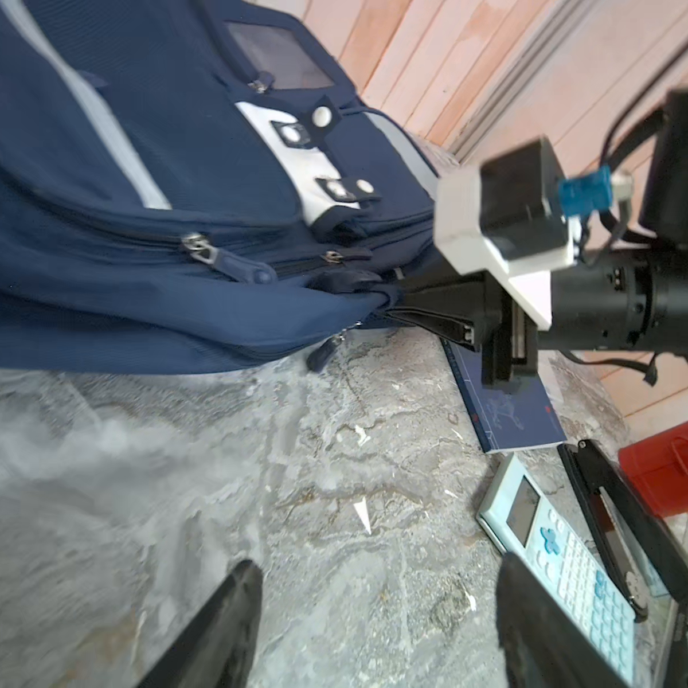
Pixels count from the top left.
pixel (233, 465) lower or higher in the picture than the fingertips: higher
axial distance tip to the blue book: 24.7cm
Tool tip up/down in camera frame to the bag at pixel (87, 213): up
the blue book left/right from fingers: 14.0cm right
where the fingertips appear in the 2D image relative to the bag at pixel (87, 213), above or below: below
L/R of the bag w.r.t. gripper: left
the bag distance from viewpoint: 15.4cm
